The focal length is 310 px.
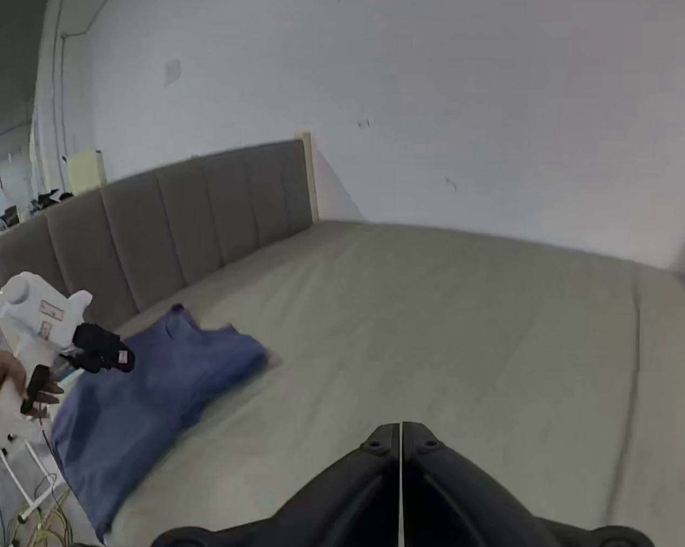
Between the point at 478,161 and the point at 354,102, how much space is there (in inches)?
20.09

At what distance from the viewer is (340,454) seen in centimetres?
32.4

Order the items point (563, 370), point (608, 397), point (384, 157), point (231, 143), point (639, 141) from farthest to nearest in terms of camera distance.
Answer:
point (231, 143) → point (384, 157) → point (639, 141) → point (563, 370) → point (608, 397)

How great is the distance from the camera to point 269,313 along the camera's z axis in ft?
2.13

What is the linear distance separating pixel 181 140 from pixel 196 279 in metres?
1.40

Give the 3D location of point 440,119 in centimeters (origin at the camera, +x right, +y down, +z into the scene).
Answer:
(30.5, -52.2, 91.7)

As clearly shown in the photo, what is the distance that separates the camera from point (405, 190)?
3.597ft

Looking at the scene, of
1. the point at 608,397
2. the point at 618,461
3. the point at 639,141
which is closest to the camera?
the point at 618,461

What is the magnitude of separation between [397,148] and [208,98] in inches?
46.83

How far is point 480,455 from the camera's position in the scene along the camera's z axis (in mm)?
285

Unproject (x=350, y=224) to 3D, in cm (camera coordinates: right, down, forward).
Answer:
(2.9, -19.4, 121.1)

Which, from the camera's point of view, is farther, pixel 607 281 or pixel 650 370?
pixel 607 281

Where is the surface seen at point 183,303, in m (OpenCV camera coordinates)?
(-0.428, 0.070, 0.761)

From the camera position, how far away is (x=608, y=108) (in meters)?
0.58

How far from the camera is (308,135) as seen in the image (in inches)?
48.30

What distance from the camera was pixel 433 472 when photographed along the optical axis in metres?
0.07

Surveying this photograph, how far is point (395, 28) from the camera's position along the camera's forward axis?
855mm

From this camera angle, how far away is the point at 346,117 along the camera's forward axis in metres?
1.11

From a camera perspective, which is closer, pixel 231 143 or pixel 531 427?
pixel 531 427

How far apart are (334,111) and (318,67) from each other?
21.0 centimetres

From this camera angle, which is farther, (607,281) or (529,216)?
(529,216)

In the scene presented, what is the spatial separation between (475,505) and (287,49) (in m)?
1.50

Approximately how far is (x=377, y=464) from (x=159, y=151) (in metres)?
2.58
